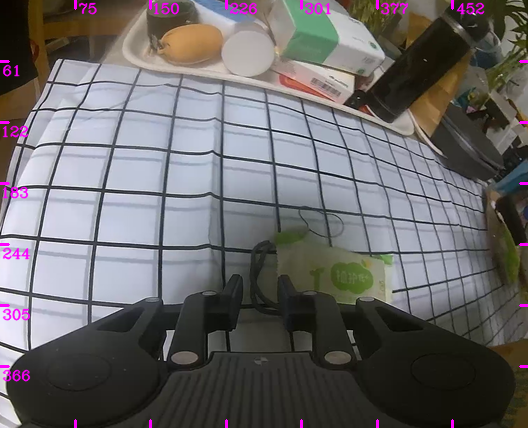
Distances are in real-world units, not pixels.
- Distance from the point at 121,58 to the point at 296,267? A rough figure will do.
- approx. 27 centimetres
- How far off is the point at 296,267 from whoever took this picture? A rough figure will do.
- approx. 18 centimetres
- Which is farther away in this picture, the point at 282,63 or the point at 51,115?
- the point at 282,63
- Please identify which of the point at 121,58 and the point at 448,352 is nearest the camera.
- the point at 448,352
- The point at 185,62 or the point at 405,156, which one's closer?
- the point at 185,62
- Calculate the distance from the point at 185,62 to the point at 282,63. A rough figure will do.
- approx. 11 centimetres
